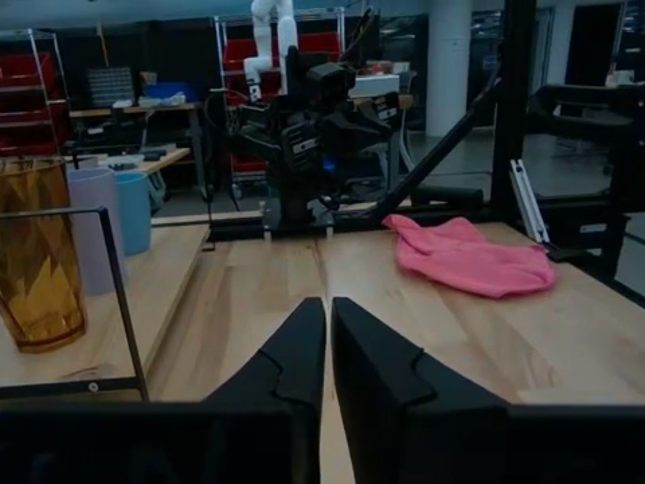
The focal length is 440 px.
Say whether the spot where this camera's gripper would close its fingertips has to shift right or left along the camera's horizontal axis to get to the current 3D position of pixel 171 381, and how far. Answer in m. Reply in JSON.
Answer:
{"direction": "left", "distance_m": 0.142}

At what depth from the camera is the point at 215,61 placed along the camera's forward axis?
13.138ft

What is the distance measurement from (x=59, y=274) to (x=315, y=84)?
41.6 centimetres

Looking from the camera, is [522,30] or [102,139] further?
[102,139]

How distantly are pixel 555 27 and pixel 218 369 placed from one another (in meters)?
5.320

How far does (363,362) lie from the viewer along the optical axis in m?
0.079

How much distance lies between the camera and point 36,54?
368.9cm

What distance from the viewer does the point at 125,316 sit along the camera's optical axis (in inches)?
12.10

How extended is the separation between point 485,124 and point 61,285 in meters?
0.686

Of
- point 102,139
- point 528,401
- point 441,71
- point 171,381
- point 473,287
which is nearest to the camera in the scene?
point 528,401

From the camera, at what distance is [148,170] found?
1908mm

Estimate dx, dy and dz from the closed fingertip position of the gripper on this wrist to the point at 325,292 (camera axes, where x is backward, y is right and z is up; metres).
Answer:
(-0.441, 0.000, -0.043)

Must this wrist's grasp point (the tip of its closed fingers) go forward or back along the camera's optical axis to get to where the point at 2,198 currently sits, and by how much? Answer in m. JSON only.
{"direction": "forward", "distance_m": 0.198}

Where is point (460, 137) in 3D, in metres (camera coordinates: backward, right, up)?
(-0.733, 0.225, 0.171)

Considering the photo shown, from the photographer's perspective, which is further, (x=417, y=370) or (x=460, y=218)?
(x=460, y=218)

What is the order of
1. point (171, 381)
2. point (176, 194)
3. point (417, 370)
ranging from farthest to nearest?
point (176, 194)
point (171, 381)
point (417, 370)

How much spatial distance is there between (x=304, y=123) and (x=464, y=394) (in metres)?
0.609

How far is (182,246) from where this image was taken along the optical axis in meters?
0.611

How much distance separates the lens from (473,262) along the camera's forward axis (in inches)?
22.56

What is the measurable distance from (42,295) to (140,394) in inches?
4.71

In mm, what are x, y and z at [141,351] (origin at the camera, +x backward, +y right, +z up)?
(-363, -156, -94)

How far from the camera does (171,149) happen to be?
236.2cm

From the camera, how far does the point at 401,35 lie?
463.4cm

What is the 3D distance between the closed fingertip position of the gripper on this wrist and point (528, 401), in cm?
31.3

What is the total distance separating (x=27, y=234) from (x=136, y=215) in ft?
0.818

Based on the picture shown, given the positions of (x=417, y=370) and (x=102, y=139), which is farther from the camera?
(x=102, y=139)

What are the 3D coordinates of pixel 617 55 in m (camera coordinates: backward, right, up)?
(-3.933, 2.552, 1.615)
